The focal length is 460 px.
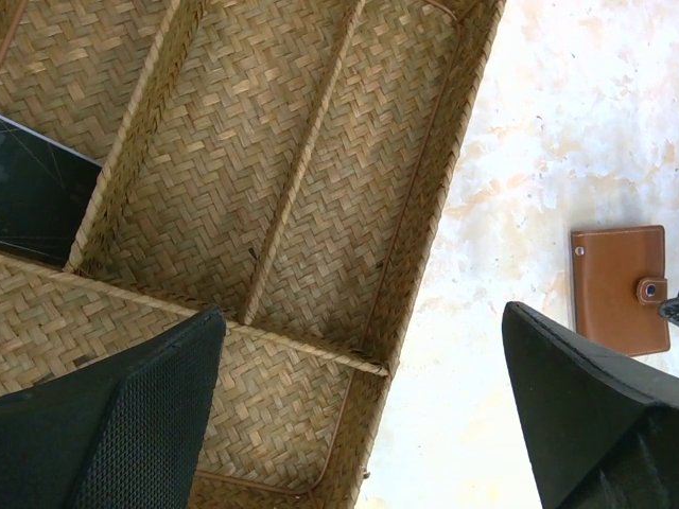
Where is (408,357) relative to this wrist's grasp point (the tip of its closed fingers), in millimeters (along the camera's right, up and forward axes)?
(41, -54, 173)

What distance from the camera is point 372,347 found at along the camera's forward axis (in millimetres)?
288

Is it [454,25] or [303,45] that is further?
[454,25]

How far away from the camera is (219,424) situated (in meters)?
0.288

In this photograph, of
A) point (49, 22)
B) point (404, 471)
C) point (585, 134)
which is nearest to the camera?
point (49, 22)

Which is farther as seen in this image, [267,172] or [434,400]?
[434,400]

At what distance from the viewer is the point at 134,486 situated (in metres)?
0.092

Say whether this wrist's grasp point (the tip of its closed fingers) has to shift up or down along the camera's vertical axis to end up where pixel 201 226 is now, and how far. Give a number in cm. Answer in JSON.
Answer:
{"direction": "up", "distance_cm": 3.7}

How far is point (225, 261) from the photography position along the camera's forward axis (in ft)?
0.944

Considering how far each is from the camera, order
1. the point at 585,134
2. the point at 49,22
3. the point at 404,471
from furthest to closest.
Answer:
the point at 585,134 → the point at 404,471 → the point at 49,22

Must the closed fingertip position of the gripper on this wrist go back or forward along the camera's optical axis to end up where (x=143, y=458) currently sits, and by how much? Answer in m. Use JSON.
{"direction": "back", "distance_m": 0.053}

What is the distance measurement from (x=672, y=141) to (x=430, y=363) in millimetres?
295

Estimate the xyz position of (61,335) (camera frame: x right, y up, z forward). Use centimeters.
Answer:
(-15.7, -4.6, 26.6)

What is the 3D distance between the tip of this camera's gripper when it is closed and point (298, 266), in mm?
155

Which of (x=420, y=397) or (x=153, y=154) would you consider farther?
(x=420, y=397)

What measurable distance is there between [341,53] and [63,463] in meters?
0.230

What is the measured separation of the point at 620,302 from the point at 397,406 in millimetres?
195

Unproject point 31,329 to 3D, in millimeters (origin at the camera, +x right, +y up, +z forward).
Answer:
(-171, -41, 262)

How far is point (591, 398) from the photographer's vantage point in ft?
0.286

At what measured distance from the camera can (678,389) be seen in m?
0.078

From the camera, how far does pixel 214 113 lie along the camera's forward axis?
28.8 centimetres

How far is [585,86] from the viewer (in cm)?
36.1

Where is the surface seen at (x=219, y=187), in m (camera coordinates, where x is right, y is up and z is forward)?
(-0.074, 0.042, 0.289)

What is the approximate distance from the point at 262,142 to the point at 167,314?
0.397 ft

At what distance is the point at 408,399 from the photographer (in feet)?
1.055

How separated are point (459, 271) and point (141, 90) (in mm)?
231

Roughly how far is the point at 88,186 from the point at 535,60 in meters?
0.325
